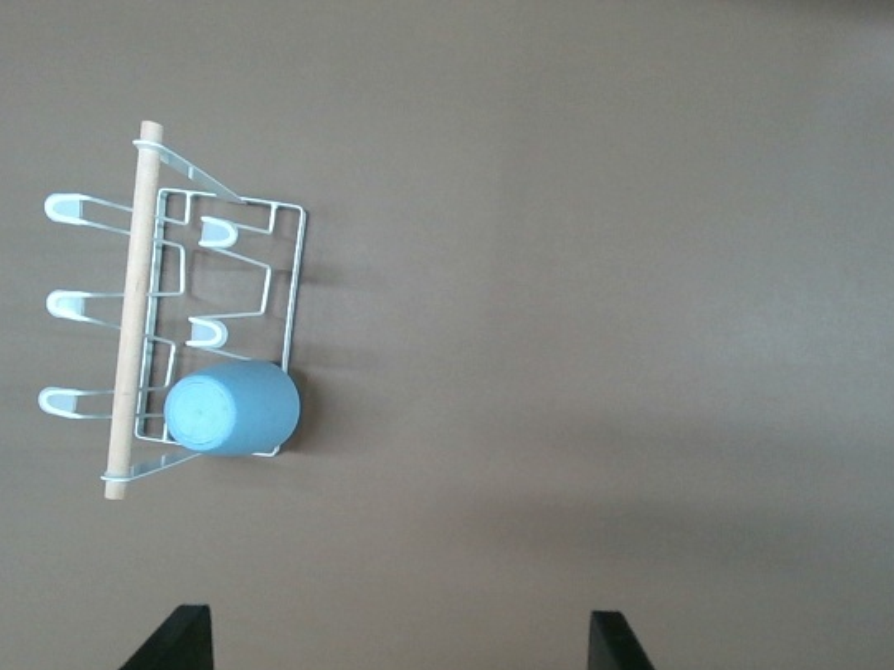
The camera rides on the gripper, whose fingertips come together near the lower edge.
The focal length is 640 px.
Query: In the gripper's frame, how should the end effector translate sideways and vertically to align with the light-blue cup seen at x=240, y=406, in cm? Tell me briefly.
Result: Shift 13.0 cm to the left and 3.6 cm up.
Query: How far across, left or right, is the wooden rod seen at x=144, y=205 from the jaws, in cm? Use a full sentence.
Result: The lateral shift required before the jaws line up with the wooden rod seen at x=144, y=205 is 18.3 cm to the left.
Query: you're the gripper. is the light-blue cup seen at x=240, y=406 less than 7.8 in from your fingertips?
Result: no
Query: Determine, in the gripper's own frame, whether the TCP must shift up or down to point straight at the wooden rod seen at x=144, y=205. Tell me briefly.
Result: It's up in the gripper's frame.
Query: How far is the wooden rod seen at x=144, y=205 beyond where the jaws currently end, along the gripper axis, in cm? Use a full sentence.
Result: In the gripper's forward direction, the gap from the tips to the wooden rod seen at x=144, y=205 measures 26.5 cm.
